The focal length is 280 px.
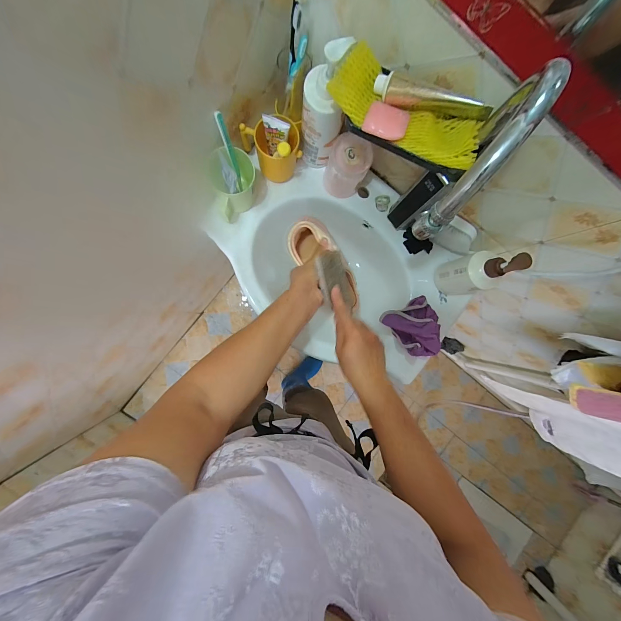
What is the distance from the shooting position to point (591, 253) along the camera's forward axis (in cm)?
46.2

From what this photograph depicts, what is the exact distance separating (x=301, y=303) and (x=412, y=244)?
0.341m

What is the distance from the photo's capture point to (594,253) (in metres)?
0.459

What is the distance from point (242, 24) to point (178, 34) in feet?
0.393

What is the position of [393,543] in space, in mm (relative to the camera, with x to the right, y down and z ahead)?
(61, 173, 205)

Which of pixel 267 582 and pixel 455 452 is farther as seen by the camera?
pixel 455 452

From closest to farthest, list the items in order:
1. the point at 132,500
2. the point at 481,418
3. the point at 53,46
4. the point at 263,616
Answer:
the point at 263,616 → the point at 132,500 → the point at 53,46 → the point at 481,418

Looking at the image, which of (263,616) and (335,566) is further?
(335,566)

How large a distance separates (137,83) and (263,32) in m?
0.232

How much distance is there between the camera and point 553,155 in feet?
1.224

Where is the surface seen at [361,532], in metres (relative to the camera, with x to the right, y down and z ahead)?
(0.037, 0.163, 0.203)

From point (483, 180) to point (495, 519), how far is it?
2.017 metres

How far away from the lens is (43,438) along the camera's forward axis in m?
0.715

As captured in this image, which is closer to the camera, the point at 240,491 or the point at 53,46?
the point at 240,491

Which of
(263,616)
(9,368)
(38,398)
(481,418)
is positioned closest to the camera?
(263,616)

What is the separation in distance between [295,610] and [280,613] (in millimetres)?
12

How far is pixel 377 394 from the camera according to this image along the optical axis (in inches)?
15.57

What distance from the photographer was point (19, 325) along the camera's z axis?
0.377m

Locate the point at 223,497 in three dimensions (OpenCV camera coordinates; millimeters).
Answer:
(-56, 121, 179)

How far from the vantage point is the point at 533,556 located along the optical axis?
1.545m

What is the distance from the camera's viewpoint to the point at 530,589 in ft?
5.026

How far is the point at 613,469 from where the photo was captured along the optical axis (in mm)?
594

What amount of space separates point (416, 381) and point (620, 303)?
3.739 ft
